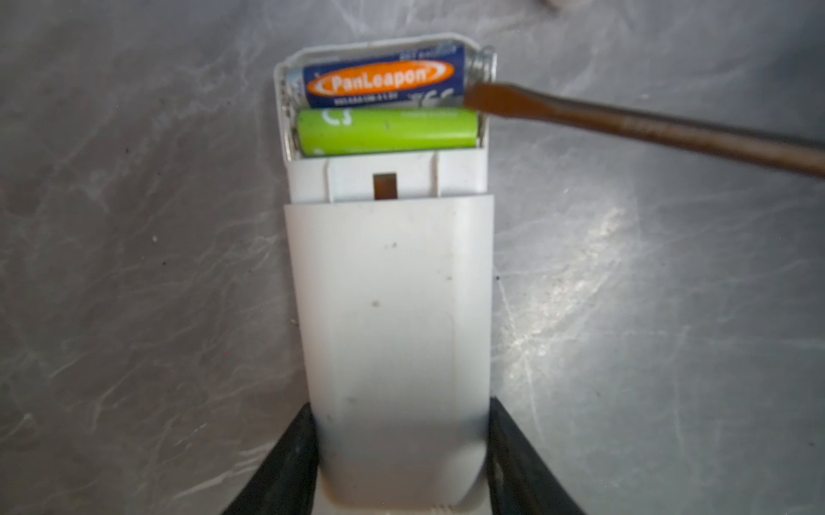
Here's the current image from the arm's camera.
<question>How long is the light green battery from one end to the other (millimetres)?</question>
<answer>44</answer>
